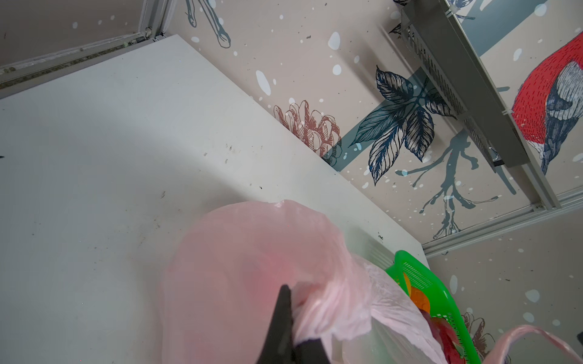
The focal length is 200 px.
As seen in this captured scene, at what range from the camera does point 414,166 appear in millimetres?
688

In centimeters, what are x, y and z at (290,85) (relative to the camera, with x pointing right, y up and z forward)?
(0.1, 23.7, 56.7)

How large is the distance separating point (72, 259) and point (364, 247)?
1.899ft

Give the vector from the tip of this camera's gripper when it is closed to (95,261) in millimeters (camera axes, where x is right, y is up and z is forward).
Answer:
(-201, -31, 118)

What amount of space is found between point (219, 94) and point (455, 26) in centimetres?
46.7

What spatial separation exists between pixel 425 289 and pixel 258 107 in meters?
0.650

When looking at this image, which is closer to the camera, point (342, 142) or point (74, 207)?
point (74, 207)

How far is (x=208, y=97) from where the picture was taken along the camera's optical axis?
0.457m

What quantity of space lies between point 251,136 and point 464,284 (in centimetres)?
91.4

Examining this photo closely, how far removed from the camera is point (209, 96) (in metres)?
0.463

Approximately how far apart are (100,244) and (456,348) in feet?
2.086

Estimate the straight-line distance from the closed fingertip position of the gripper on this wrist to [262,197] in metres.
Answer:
0.324

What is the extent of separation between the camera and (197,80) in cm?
46.2

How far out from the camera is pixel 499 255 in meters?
0.721

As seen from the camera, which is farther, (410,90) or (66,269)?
(410,90)

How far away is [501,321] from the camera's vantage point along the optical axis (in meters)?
0.637

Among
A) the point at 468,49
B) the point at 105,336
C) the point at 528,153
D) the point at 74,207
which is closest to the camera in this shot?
the point at 105,336

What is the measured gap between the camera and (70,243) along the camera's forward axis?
20.7 centimetres

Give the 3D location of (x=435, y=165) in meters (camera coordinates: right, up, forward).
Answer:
(0.479, 0.038, 0.674)

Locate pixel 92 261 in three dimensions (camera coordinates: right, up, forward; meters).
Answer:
(-0.204, -0.082, 0.211)

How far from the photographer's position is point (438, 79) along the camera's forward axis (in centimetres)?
38.3

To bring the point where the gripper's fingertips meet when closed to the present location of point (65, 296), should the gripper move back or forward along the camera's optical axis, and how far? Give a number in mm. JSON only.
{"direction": "forward", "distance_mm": 93}

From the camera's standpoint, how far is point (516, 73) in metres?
0.489

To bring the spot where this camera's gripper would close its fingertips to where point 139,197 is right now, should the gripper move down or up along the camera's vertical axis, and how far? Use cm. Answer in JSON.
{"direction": "up", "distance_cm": 2.7}

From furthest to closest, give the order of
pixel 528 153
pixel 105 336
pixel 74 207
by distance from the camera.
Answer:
pixel 528 153 > pixel 74 207 > pixel 105 336

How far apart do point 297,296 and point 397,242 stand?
2.564 feet

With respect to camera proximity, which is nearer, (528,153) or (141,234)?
(141,234)
